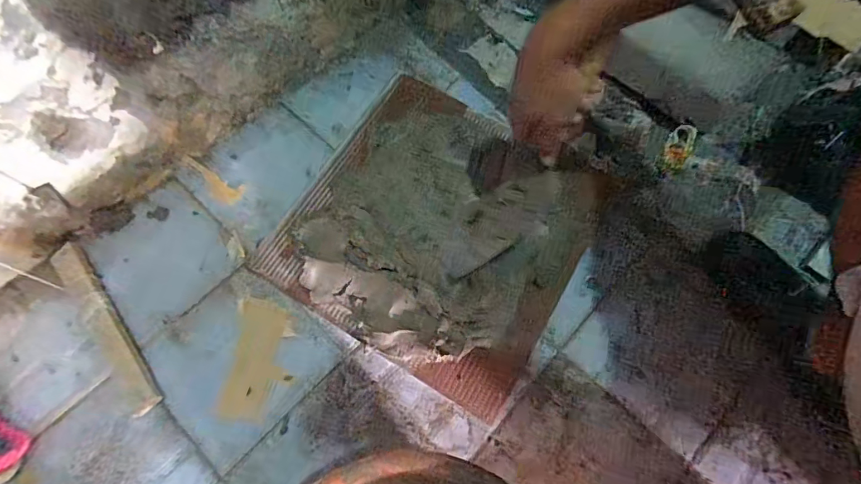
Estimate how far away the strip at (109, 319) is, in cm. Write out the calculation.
Endpoints: (62, 246), (151, 409)
True size ≈ 23.9 cm
Size in the image = √((151 − 62)² + (409 − 246)²) = 186 px
Focal length ≈ 440 px
Depth = focal length × true size ÷ size in the image = 440 × 23.9 ÷ 186 = 56.5 cm
